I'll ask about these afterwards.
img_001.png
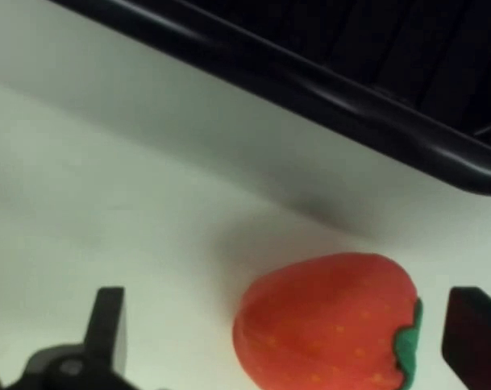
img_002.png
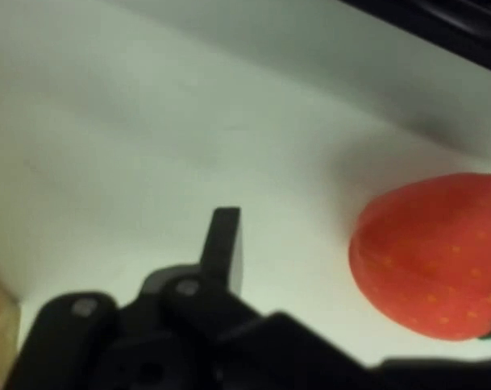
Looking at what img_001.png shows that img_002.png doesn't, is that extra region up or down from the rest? Up
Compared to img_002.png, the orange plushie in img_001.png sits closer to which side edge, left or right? Left
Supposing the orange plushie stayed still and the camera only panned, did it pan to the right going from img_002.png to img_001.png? Yes
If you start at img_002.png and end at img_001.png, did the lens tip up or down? Up
